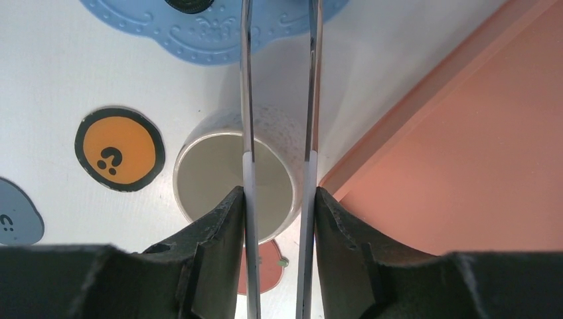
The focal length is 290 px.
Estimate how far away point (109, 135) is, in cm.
26.7
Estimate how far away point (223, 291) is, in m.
0.081
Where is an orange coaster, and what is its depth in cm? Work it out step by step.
Position in the image: (118, 142)
Edge pixels: (87, 115), (152, 180)
Span in pixels = sqrt((152 - 87)^2 + (180 - 115)^2) = 92 px
Actual span: about 8.4 cm
Distance from the camera = focal length * actual span / span in pixels = 290 * 8.4 / 92 = 26.5 cm
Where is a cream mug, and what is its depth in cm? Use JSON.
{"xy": [208, 166], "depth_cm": 17.5}
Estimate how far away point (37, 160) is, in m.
0.286
